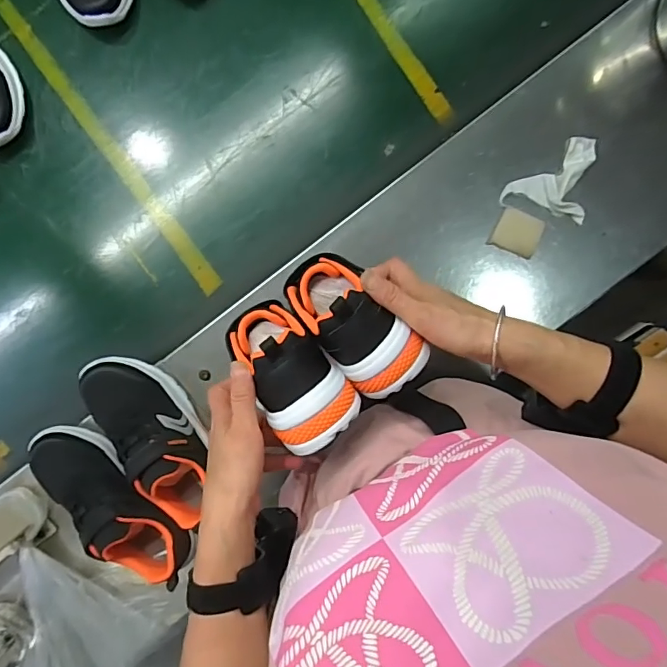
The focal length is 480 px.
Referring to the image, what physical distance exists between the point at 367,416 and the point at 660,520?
28.8 cm

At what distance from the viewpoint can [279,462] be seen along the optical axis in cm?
43.8

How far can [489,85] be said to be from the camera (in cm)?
60.2

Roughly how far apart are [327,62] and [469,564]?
0.576 metres

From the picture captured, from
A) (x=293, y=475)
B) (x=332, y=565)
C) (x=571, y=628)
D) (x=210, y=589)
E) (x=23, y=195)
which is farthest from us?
(x=23, y=195)

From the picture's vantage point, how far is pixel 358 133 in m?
0.604

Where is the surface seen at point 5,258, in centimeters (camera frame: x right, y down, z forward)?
(-39.7, -9.1, 57.3)

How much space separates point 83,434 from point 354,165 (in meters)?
0.452

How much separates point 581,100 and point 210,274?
508mm

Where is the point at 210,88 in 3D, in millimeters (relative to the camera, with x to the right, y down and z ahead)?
(-151, -300, 596)

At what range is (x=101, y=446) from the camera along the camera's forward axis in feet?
1.778

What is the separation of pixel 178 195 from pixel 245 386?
31.7 centimetres

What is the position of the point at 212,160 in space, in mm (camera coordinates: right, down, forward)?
(-149, -211, 594)

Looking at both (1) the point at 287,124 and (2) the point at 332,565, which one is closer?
(2) the point at 332,565

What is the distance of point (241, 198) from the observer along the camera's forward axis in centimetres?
60.0

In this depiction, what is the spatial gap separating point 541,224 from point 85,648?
0.764m

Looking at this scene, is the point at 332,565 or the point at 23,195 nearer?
the point at 332,565

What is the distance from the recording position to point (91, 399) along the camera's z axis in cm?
52.2

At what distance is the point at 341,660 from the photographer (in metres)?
0.241

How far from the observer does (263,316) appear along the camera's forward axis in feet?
1.385

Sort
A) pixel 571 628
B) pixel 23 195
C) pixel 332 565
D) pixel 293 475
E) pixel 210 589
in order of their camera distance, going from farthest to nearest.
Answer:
pixel 23 195 > pixel 293 475 > pixel 210 589 > pixel 332 565 > pixel 571 628

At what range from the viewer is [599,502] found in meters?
0.239
